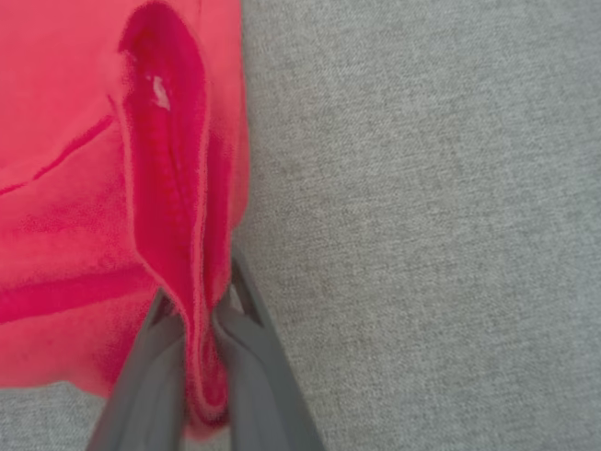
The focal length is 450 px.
Estimate how far from the lens the point at <422, 97> is.
[A] 3.9 inches
[B] 5.9 inches
[C] 8.9 inches
[B] 5.9 inches
Estimate how far from the lens the point at <349, 365> is.
[A] 3.0 inches
[B] 5.1 inches
[B] 5.1 inches
Estimate how far from the lens the point at <558, 227> is.
[A] 3.3 inches
[B] 1.9 inches
[C] 5.5 inches
[D] 9.4 inches
[C] 5.5 inches
